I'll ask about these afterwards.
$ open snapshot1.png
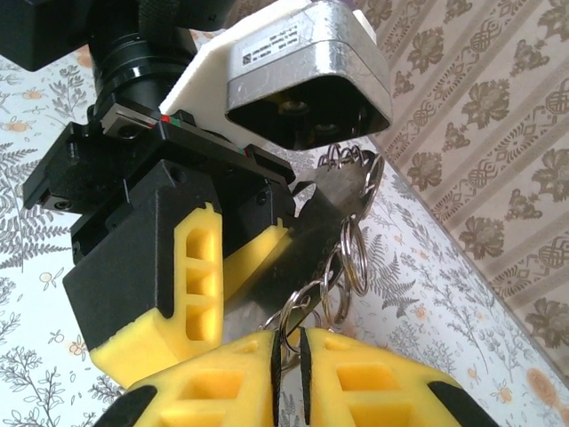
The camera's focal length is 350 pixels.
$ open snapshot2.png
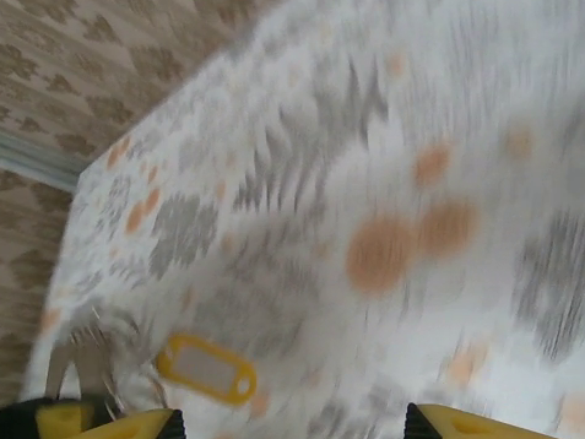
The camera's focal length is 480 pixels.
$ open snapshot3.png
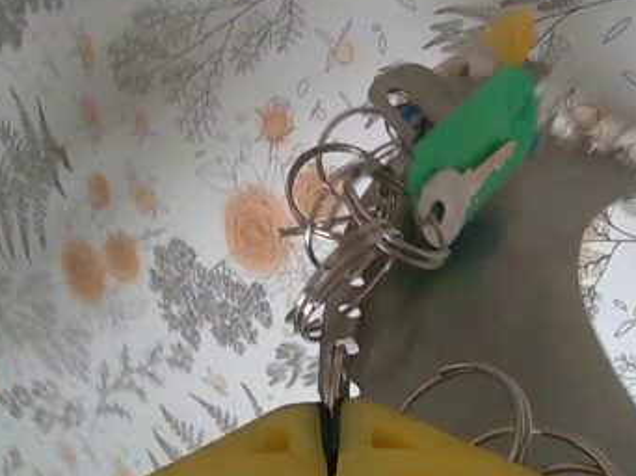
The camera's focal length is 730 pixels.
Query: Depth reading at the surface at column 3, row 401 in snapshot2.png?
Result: The surface at column 3, row 401 in snapshot2.png appears at a camera distance of 28.0 inches.
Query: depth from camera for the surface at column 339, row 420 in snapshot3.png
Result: The surface at column 339, row 420 in snapshot3.png lies at roughly 3.4 inches from the camera.
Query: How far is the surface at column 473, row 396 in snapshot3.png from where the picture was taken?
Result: In camera coordinates, the surface at column 473, row 396 in snapshot3.png has a depth of 11.2 inches.
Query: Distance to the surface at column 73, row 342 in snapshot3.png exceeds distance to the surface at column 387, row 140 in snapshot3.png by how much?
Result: The extra depth of the surface at column 73, row 342 in snapshot3.png over the surface at column 387, row 140 in snapshot3.png is 6.9 inches.
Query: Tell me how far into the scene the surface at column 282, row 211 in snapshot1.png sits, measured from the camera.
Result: The surface at column 282, row 211 in snapshot1.png appears at a camera distance of 5.9 inches.
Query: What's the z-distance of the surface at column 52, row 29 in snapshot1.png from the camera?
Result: The z-distance from the camera to the surface at column 52, row 29 in snapshot1.png is 6.3 inches.
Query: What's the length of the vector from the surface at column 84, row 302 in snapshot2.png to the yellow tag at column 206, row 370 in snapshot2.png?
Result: Measured point to point, the surface at column 84, row 302 in snapshot2.png and the yellow tag at column 206, row 370 in snapshot2.png are 12.5 inches apart.
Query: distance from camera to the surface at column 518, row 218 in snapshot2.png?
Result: The depth of the surface at column 518, row 218 in snapshot2.png is 8.2 inches.
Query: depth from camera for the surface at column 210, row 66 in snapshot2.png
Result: Seen from the camera, the surface at column 210, row 66 in snapshot2.png lies at a depth of 20.7 inches.
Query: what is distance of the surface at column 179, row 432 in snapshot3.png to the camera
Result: Measured from the camera, the surface at column 179, row 432 in snapshot3.png is 16.5 inches away.
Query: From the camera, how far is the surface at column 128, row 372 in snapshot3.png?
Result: From where the picture was taken, the surface at column 128, row 372 in snapshot3.png is about 17.2 inches away.
